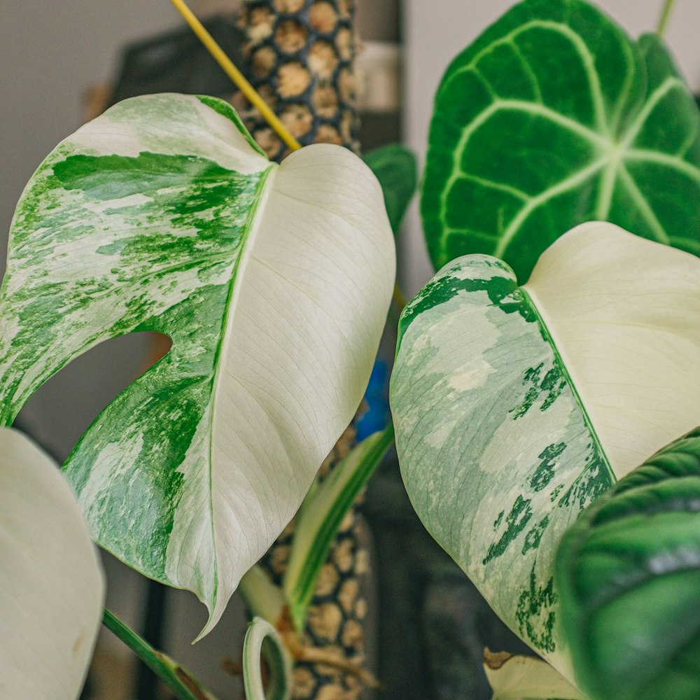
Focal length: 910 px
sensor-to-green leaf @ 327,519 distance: 40.7 cm.
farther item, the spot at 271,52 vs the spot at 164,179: The spot at 271,52.
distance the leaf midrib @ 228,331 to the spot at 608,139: 20.2 cm.
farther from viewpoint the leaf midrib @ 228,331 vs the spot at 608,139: The spot at 608,139.
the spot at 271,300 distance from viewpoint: 31.2 cm.
